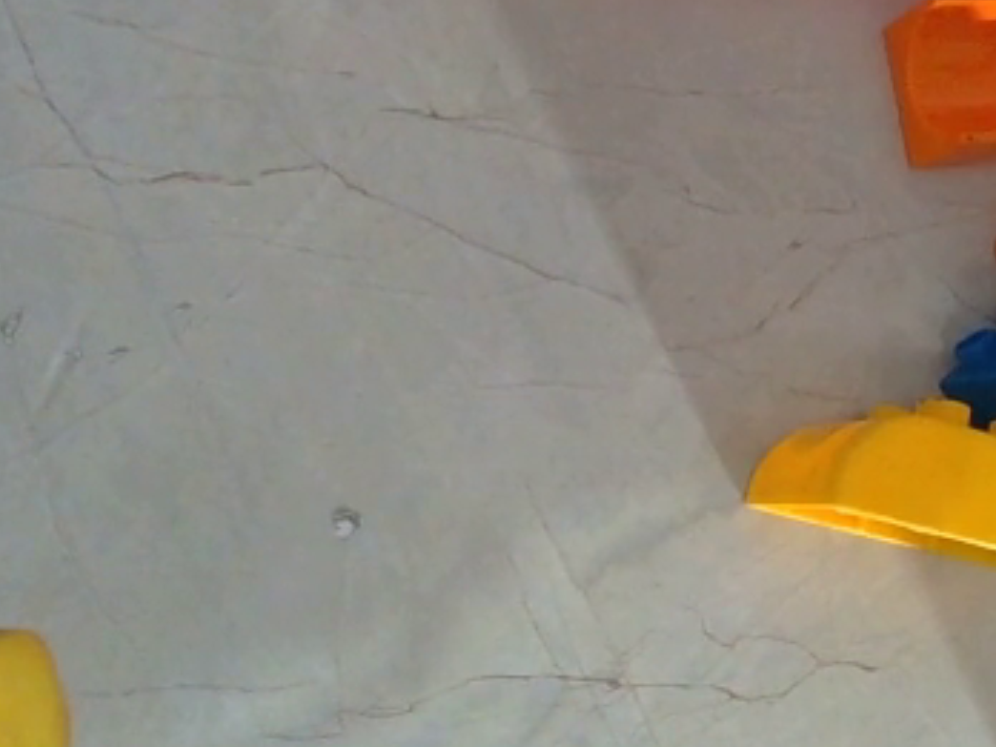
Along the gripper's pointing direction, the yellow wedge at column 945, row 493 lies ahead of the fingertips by 3.3in.
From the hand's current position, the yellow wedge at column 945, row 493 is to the right.
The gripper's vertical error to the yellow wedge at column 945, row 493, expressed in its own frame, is 1.7in down.
